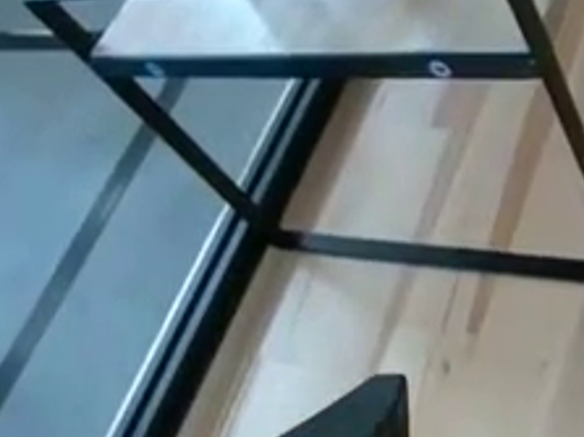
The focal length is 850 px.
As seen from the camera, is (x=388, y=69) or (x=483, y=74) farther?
(x=388, y=69)

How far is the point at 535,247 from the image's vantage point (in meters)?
0.38

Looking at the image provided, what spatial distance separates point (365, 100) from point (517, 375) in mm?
208

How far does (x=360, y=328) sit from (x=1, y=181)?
2.09m

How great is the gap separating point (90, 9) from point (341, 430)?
1.071 feet

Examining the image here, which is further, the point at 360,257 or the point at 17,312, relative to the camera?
the point at 17,312

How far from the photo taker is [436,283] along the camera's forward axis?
0.40m

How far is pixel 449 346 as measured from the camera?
0.38m

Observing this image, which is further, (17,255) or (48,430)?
(17,255)

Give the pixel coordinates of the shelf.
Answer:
[320,3]

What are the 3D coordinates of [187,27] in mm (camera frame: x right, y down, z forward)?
(-37, -72, 347)

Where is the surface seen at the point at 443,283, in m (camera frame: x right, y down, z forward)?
(0.072, 0.031, 0.396)

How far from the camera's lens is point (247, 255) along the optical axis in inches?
18.36

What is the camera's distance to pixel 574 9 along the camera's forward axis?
17.86 inches

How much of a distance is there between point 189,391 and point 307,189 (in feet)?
0.41

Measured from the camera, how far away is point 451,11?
0.28 meters

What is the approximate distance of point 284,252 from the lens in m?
0.46

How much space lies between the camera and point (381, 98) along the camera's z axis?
0.49 meters
